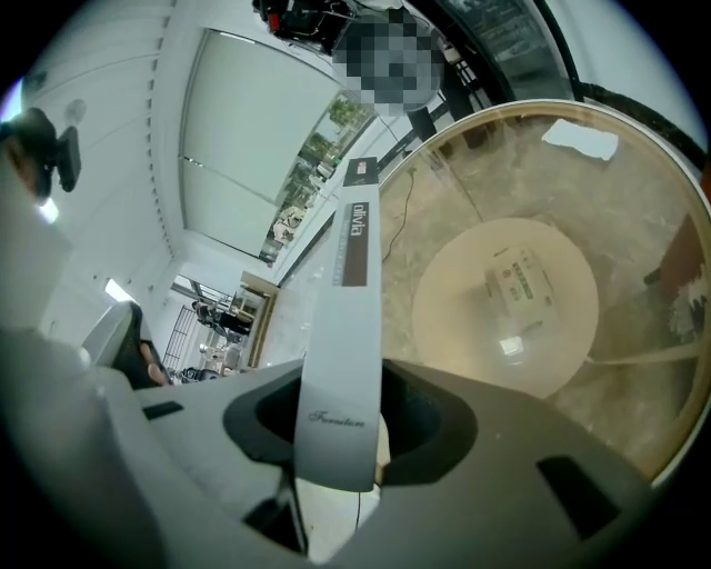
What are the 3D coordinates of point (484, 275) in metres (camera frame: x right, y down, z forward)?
(0.280, -0.008, 0.309)

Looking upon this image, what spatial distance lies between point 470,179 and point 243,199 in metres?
2.847

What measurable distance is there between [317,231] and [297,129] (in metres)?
1.370

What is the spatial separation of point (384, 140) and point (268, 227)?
2.229 meters

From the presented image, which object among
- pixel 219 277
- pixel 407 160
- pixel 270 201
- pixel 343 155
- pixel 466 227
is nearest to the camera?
pixel 407 160

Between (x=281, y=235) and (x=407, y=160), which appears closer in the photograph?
(x=407, y=160)

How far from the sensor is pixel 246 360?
10.469 ft

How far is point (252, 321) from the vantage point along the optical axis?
4042 mm

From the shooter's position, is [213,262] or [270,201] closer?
[270,201]

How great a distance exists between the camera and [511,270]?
0.254 metres

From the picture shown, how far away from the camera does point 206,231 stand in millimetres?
2701

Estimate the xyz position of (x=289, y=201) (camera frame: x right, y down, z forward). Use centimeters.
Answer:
(-95.7, -113.5, 226.9)

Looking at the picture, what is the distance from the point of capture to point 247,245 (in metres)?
3.020

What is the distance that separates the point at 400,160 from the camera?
4.580ft

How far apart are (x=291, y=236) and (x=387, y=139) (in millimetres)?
1891

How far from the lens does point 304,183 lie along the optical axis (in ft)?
6.691

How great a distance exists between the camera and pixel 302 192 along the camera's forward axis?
2160mm

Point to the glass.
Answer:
(577,221)
